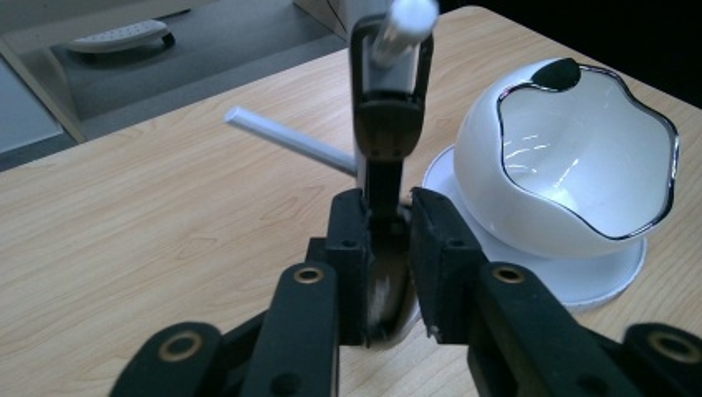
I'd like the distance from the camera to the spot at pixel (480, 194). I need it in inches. 8.9 in.
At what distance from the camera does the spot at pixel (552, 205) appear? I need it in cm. 19.1 cm.
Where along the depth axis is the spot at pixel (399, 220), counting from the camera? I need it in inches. 4.1 in.
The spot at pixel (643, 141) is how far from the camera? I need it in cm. 24.0 cm.
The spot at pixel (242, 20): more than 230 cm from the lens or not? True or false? False.
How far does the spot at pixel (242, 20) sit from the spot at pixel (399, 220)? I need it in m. 1.988 m.
